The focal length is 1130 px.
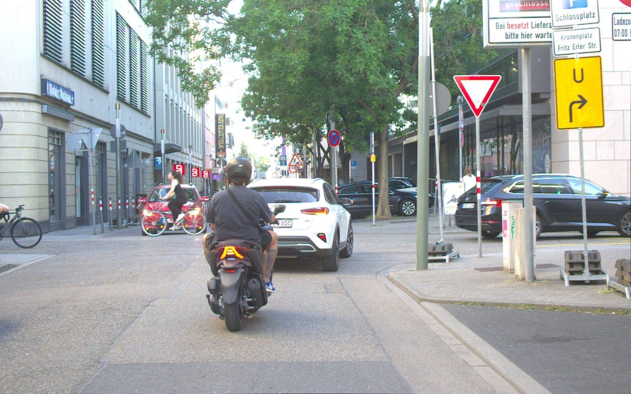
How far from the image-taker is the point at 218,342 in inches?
409

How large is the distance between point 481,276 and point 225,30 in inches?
1037

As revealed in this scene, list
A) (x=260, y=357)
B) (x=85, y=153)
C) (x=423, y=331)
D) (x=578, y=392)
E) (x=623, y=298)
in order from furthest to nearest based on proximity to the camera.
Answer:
(x=85, y=153), (x=623, y=298), (x=423, y=331), (x=260, y=357), (x=578, y=392)

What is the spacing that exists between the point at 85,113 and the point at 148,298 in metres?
28.3

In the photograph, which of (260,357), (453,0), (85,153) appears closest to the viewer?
(260,357)

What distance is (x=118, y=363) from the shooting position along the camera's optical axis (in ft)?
30.8

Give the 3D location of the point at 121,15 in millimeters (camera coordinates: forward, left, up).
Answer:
(51238, 8739, 8033)

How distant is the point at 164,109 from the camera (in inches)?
2999

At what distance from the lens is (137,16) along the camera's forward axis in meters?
57.2

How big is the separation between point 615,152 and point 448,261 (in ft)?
66.6

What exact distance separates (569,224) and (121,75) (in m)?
29.9

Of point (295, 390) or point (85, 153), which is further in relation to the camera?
point (85, 153)

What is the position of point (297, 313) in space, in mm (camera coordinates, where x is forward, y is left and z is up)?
(12685, 173, -1348)

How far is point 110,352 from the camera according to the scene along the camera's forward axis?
390 inches

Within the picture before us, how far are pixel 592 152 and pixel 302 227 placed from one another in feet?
74.7

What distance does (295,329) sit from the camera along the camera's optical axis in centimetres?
1118

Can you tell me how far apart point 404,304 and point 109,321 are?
378cm

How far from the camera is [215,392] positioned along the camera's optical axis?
807 centimetres

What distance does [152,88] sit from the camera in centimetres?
6422

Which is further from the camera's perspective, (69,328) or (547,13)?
(547,13)

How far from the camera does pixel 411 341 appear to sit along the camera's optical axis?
10622 millimetres

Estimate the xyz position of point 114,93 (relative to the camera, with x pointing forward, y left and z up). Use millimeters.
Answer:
(48579, 8584, 4290)

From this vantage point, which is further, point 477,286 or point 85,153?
point 85,153
